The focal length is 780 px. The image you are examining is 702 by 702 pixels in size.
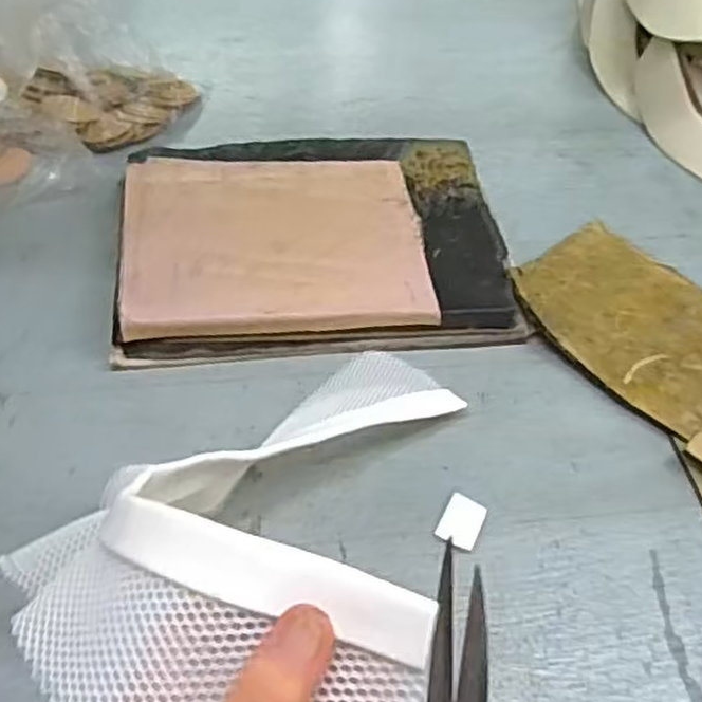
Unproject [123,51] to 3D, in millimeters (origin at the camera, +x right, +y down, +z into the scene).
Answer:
(-211, -278, 704)

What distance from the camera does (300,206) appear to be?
23.90 inches

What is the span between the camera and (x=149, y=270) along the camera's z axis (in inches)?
21.76

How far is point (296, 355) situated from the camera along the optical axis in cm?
56.4

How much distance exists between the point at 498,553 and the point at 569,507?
2.43 inches

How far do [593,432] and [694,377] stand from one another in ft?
0.32

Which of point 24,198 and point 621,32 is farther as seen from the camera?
point 621,32

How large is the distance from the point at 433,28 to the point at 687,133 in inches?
13.23

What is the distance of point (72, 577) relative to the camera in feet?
1.04

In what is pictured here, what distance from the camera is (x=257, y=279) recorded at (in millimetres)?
558

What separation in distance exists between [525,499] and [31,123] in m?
0.51

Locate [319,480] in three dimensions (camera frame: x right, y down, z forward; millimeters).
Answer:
(-20, 84, 520)

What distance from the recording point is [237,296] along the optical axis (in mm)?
546

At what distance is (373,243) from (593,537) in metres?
0.26

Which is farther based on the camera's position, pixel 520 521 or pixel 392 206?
pixel 392 206

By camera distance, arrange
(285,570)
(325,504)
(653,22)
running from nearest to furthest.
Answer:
(285,570), (325,504), (653,22)

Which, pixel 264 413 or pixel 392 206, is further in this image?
pixel 392 206

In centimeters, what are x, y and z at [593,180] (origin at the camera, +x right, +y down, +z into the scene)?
(23.2, -16.3, 72.3)

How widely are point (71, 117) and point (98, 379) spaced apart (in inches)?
10.49

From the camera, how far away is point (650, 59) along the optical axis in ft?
2.55

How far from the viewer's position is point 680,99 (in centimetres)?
75.1

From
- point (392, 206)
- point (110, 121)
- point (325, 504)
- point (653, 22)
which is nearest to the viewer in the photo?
point (325, 504)

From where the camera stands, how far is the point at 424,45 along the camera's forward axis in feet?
2.96
